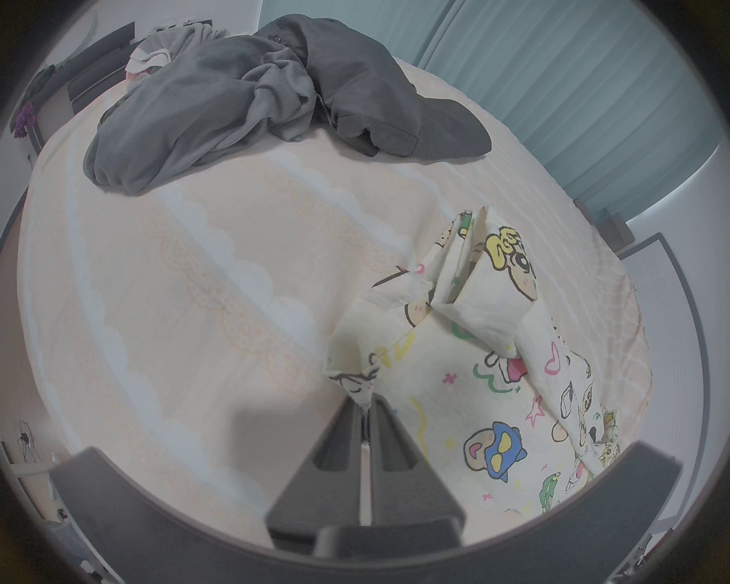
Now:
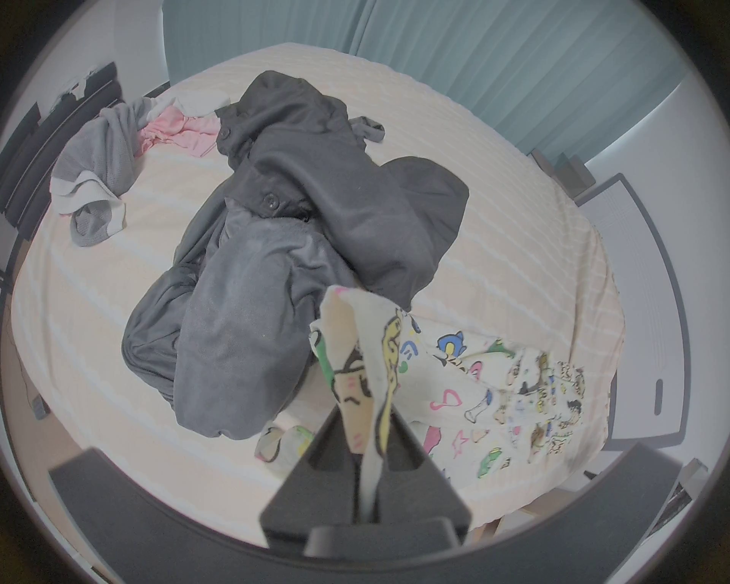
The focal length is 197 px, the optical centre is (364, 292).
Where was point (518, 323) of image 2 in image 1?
[544, 288]
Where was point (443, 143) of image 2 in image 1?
hidden
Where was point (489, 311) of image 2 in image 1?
hidden
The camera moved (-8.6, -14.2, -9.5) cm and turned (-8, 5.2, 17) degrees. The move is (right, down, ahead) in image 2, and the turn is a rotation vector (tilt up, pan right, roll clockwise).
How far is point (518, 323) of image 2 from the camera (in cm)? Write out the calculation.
In image 1: (544, 288)
Lens distortion: too large to triangulate
Depth by eye ≈ 28.5 cm
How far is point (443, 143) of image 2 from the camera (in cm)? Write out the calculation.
In image 1: hidden, so can't triangulate
Depth by eye ≈ 40.9 cm
